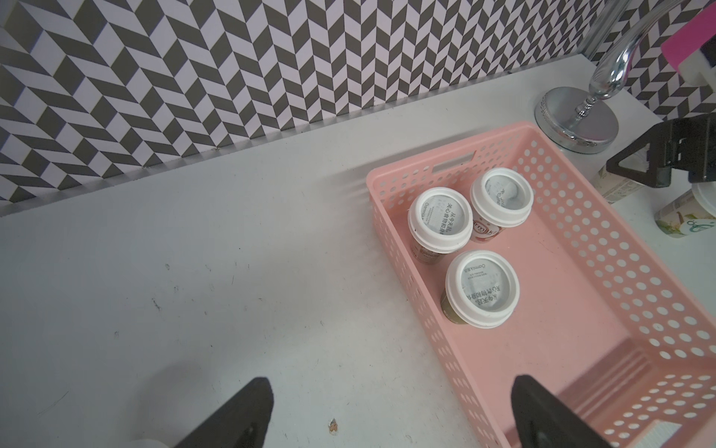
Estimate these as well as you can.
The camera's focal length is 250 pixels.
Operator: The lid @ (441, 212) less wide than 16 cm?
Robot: Yes.
